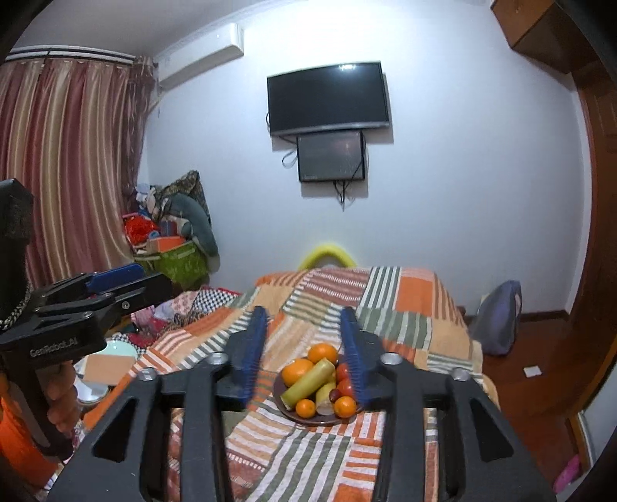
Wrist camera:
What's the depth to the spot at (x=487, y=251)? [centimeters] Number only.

118.5

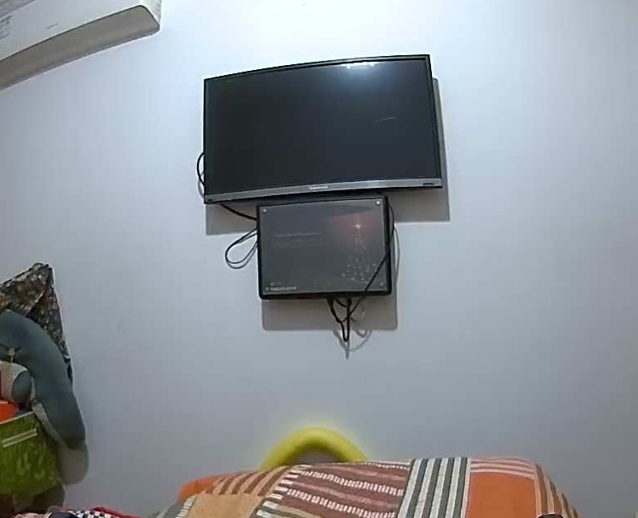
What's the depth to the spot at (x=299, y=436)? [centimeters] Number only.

150.9

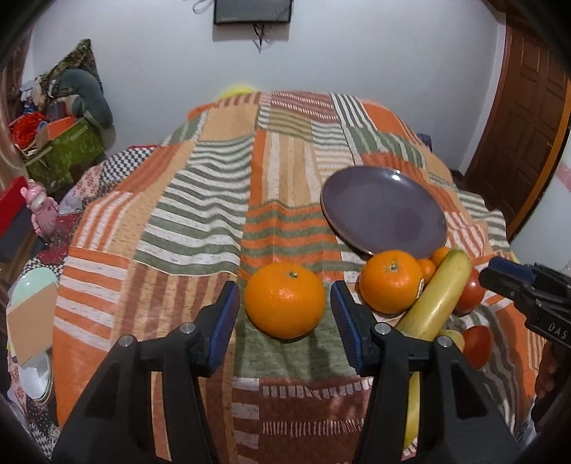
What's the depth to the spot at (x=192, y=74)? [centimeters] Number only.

92.1

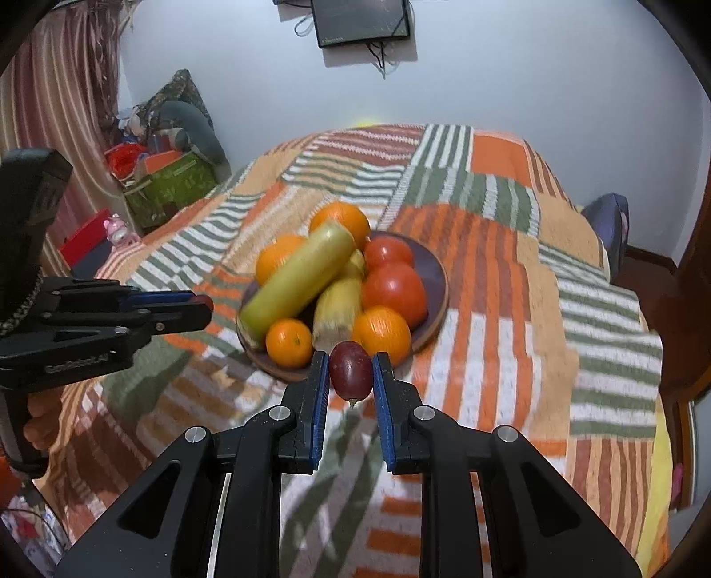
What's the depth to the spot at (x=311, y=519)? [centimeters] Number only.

11.2

